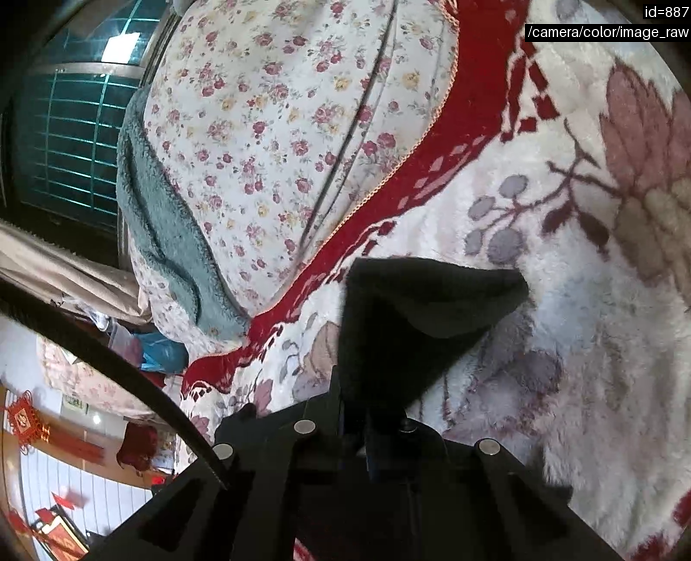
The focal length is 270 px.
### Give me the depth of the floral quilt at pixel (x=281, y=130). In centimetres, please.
35.4 cm.

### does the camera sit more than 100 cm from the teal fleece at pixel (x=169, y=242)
No.

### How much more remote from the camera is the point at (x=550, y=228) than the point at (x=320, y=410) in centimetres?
2.8 cm.

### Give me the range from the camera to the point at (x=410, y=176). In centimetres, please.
29.3 cm.

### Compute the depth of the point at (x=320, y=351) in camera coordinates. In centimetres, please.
27.8 cm.

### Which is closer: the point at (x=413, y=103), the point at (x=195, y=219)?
The point at (x=413, y=103).

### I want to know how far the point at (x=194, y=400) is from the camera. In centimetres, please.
72.7 cm.

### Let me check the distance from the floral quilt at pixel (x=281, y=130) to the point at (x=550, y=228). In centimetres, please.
40.6 cm.

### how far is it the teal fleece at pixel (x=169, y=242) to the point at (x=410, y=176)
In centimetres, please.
60.7 cm.

